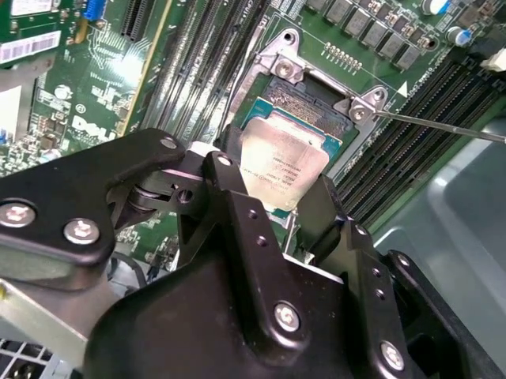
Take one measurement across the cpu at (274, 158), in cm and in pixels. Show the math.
Actual span: about 4.2 cm
Edges: (240, 140), (315, 181)
Apparent span = sqrt((315 - 240)^2 + (181 - 140)^2) = 85 px
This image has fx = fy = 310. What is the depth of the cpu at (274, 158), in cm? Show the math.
Distance = focal length * actual span / apparent span = 310 * 4.2 / 85 = 15.3 cm
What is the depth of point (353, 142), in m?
0.18
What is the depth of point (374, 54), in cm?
15.5
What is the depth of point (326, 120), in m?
0.17
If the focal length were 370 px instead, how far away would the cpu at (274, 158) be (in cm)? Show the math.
Distance = focal length * actual span / apparent span = 370 * 4.2 / 85 = 18.3 cm
